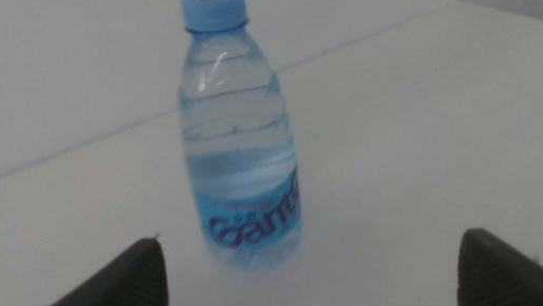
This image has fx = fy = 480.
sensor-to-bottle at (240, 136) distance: 26 cm
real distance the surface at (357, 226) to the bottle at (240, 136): 12 cm
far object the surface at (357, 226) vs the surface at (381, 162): the surface at (381, 162)
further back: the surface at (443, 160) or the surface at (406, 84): the surface at (406, 84)
